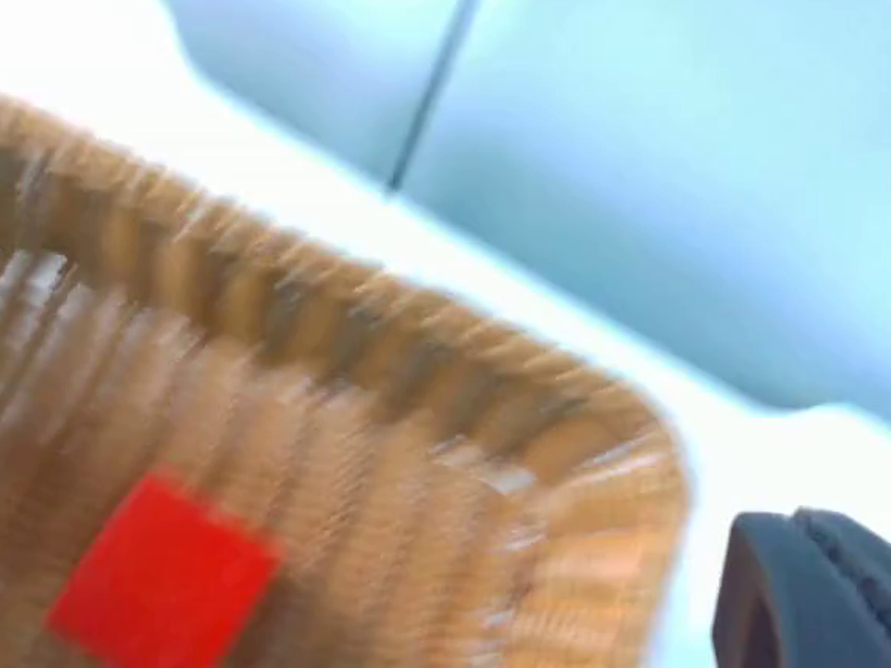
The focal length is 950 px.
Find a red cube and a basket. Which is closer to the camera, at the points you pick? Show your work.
Red cube: pixel (165, 590), depth ~ 36.9 cm
Basket: pixel (470, 496), depth ~ 42.9 cm
Comparison: 36.9 < 42.9
Closer: red cube
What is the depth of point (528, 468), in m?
0.430
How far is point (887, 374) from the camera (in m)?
0.520
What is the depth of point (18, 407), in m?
0.393
